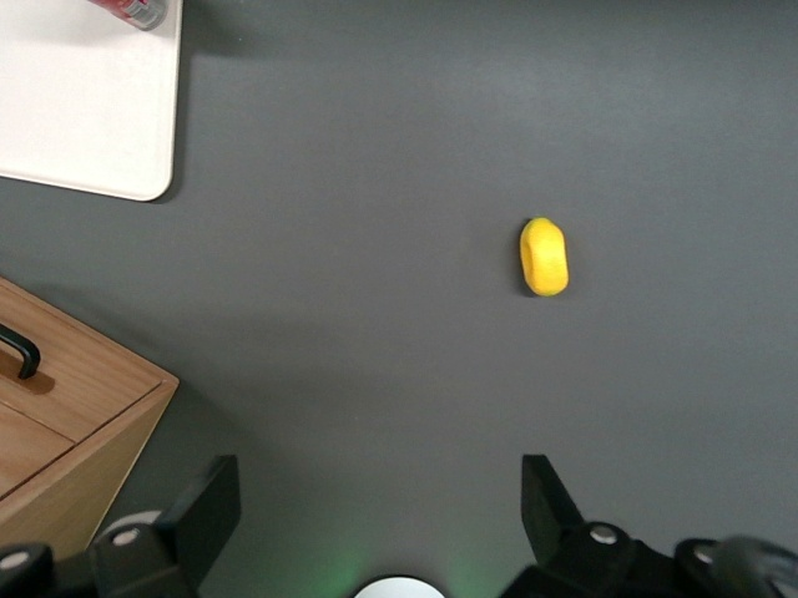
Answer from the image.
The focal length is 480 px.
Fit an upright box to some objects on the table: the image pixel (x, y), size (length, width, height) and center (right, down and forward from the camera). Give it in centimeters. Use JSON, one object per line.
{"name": "yellow toy", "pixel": [544, 258], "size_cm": [7.8, 4.2, 4.6], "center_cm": [15.1, -4.7, 51.5]}

